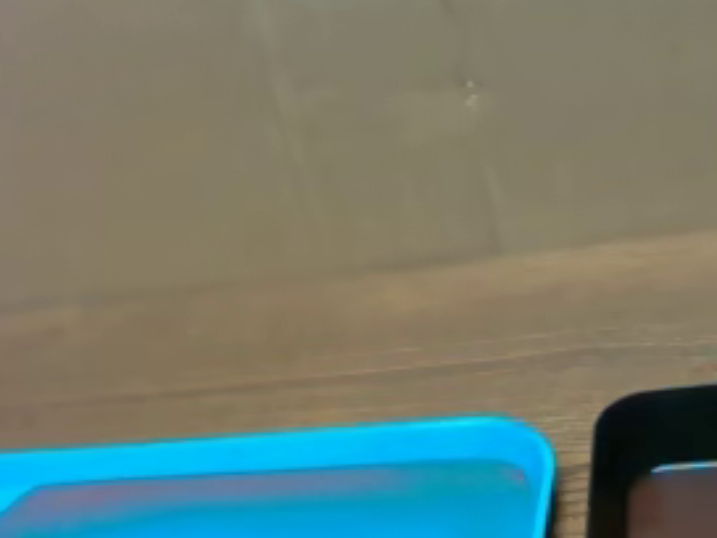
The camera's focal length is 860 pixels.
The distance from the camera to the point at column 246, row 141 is 683 mm.
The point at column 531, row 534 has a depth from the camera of 359 mm.
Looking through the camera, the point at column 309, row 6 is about 620 mm away.
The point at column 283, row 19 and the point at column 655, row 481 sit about 424 mm from each other.
